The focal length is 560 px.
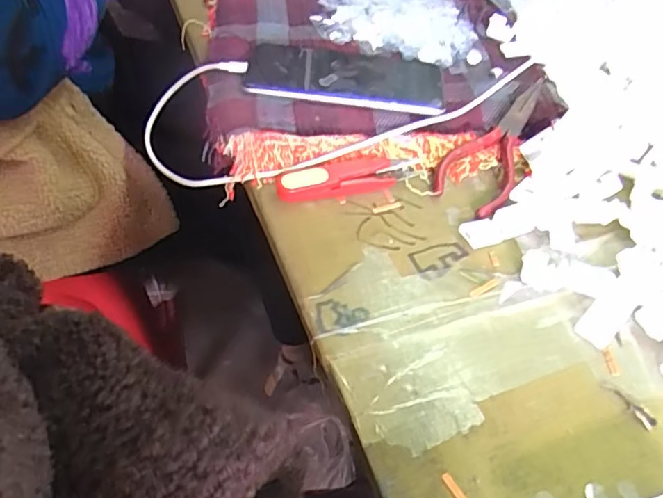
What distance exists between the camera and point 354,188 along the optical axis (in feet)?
1.310

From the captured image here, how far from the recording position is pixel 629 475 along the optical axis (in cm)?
28.7

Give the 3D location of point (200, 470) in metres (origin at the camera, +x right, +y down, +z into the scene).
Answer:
(-0.048, 0.082, 0.206)

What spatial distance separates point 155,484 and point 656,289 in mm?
319

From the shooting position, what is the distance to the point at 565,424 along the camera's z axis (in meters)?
0.300

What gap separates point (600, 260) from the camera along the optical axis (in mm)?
377

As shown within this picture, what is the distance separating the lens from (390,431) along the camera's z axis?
11.48 inches

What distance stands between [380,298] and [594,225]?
17.1 cm

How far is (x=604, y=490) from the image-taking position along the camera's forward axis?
0.282m

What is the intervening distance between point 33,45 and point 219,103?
166 mm

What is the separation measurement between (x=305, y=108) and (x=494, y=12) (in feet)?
0.794

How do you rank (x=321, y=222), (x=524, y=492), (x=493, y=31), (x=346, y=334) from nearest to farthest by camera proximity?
(x=524, y=492)
(x=346, y=334)
(x=321, y=222)
(x=493, y=31)

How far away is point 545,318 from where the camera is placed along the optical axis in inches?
13.59

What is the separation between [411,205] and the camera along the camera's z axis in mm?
402

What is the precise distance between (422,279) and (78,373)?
20.8cm

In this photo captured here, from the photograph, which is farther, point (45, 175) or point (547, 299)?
point (45, 175)

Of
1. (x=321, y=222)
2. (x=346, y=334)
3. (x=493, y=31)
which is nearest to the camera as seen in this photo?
(x=346, y=334)

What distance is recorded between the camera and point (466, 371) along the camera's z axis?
317mm

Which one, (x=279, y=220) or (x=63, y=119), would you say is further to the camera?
(x=63, y=119)

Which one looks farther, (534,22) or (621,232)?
(534,22)

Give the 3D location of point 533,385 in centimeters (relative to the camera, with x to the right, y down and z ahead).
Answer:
(11.4, 7.7, 31.5)

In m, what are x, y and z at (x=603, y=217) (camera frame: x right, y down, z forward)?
(0.195, -0.023, 0.399)

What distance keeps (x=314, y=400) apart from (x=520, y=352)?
491mm
